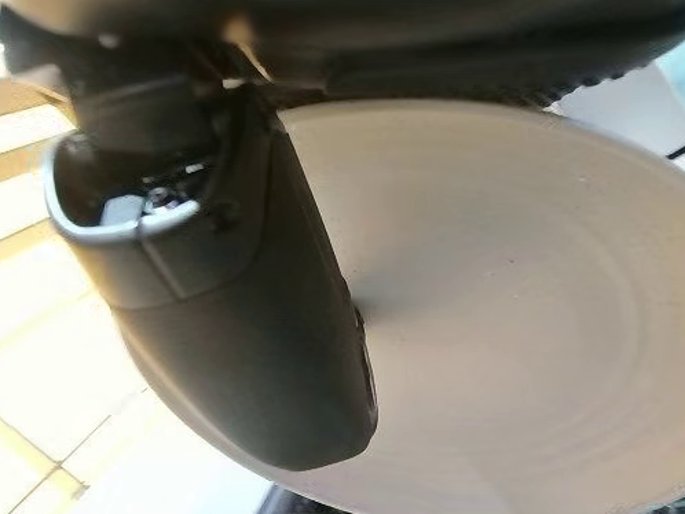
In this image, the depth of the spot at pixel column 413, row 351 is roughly 13.3 cm.
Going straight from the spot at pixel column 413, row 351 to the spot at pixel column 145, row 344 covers 8.9 cm.
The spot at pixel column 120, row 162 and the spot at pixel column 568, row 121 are 7.2 cm apart.
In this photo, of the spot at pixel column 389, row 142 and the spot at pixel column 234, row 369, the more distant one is the spot at pixel column 389, row 142.
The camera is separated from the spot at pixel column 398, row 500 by 17.6 cm.
